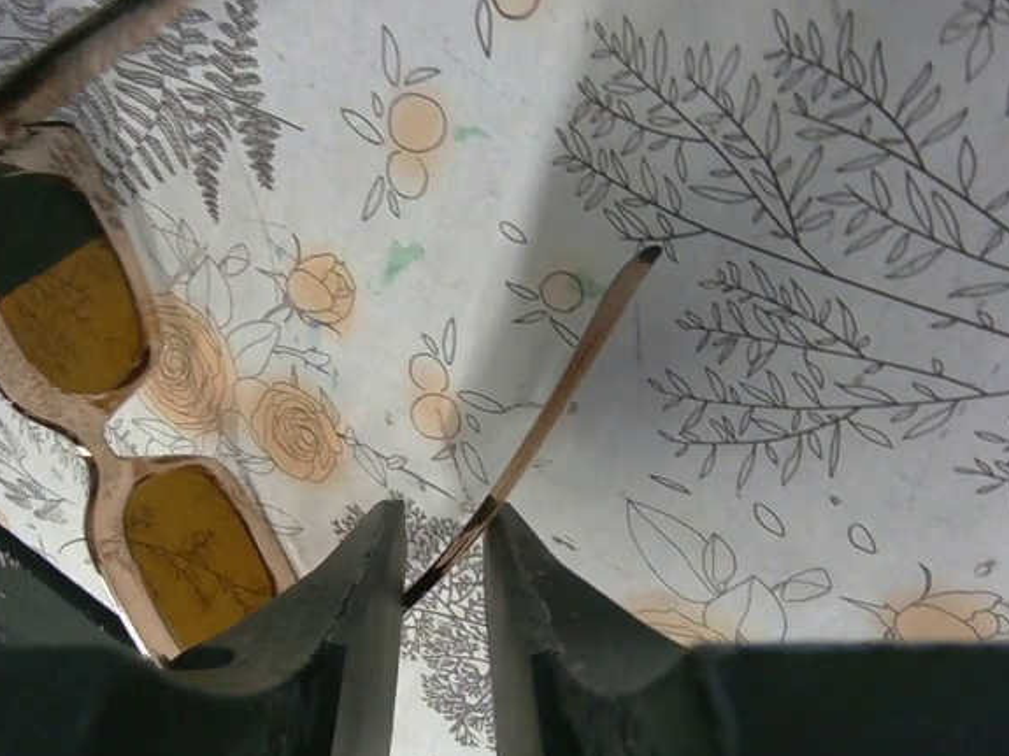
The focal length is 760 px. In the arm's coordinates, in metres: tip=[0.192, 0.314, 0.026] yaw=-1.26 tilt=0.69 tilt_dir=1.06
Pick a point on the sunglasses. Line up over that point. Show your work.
Sunglasses: pixel (197, 548)
Spot straight below the gripper: (494, 474)
Error right in the picture ≈ -0.098 m
Error up in the picture ≈ -0.048 m
Picture right, in the arm's axes = (cos(yaw), sin(yaw)) = (cos(-1.26), sin(-1.26)) = (0.306, -0.952)
Picture up, in the arm's axes = (-sin(yaw), cos(yaw)) = (0.952, 0.306)
Move = error right * picture right + error up * picture up = -0.098 * (0.306, -0.952) + (-0.048) * (0.952, 0.306) = (-0.076, 0.079) m
Target = tip + move = (0.192, 0.314) + (-0.076, 0.079) = (0.116, 0.393) m
Length of the move = sqrt((-0.076)^2 + 0.079^2) = 0.110 m
Already lined up (within 0.02 m)? 0.110 >= 0.02, so no
